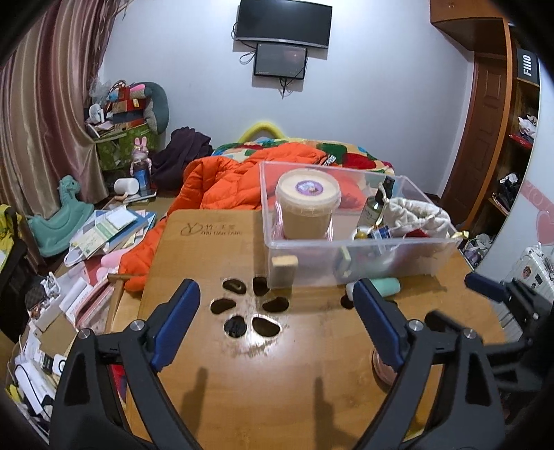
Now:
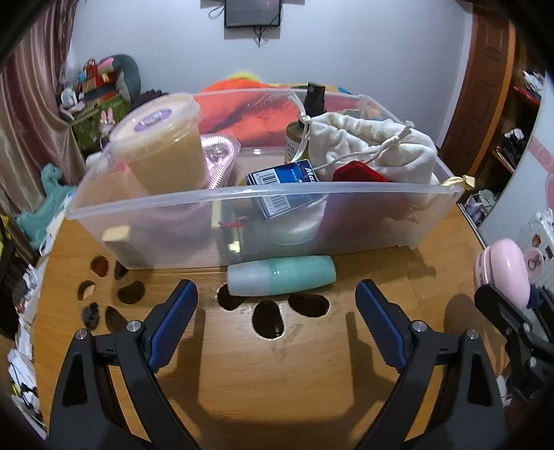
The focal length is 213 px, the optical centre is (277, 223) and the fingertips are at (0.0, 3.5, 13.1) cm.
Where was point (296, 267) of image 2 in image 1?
[383, 284]
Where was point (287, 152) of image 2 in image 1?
[365, 216]
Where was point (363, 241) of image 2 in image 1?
[409, 270]
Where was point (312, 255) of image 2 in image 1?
[387, 277]
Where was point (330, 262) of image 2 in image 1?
[397, 281]
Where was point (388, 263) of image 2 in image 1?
[421, 283]
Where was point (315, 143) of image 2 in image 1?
[389, 214]
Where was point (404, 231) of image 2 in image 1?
[429, 264]
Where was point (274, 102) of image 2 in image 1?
[349, 178]
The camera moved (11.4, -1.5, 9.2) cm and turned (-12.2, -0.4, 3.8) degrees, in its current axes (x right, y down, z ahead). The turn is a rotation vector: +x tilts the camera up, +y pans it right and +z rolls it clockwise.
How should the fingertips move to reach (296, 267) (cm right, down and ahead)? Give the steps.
Match in image 1: (383, 284)
Lens distortion: too large to triangulate
Depth ≈ 13.4 cm
Right of the camera = (x − centre x) × depth / focal length = (296 − 277) × 13.4 / 213 = 1.2 cm
Down from the camera = (y − centre y) × depth / focal length = (267 − 223) × 13.4 / 213 = 2.8 cm
From the fingertips = (right, down, depth) − fingertips = (1.2, 2.8, 13.4) − (0.0, 3.5, 13.1) = (1.2, -0.7, 0.3) cm
Is that point where the fingertips would close? yes
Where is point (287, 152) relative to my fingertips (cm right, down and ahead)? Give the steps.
Match in image 1: (365, 216)
Lens distortion: too large to triangulate
Depth ≈ 17.8 cm
Right of the camera ≈ 0.9 cm
Down from the camera ≈ -6.2 cm
From the fingertips = (right, down, depth) − fingertips = (0.9, -6.2, 17.8) − (0.0, 3.5, 13.1) = (0.9, -9.7, 4.7) cm
Is that point where the fingertips would close? no
